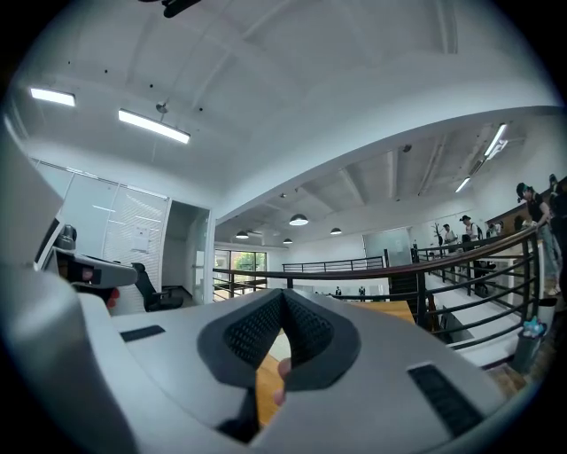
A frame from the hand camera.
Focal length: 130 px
> Between point (328, 141) and point (236, 126), which is nearer the lens?
point (328, 141)
> Report the depth value at point (312, 203). (Unit: feet) Digits only.
18.8
> does the camera sit more than 7.5 feet from point (220, 243)
Write 1 for yes and 0 for no.
1
> point (244, 179) or point (324, 257) nearer to camera
point (244, 179)
> Distance of point (302, 176) from the lens? (Unit: feet) Digits only.
5.3
